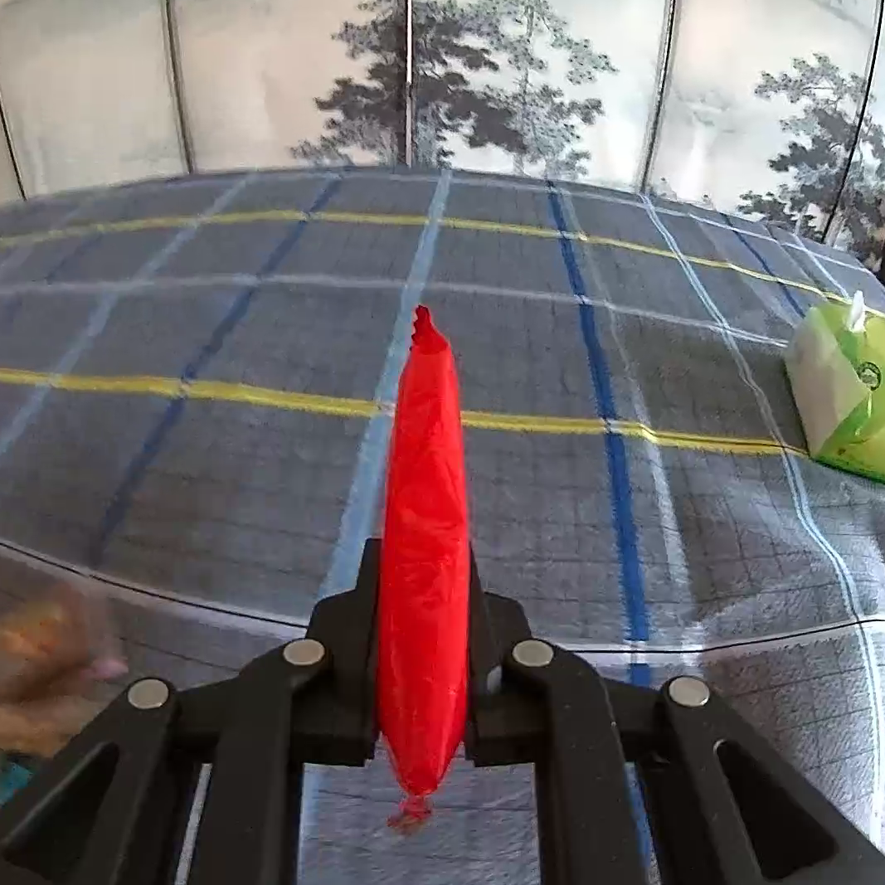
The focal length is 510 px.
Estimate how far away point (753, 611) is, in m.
0.152
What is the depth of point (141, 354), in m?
0.260
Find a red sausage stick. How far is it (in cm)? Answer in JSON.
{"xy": [425, 509], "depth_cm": 9.3}
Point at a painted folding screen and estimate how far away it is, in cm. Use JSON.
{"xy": [425, 12], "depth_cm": 67.3}
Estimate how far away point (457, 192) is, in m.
0.433
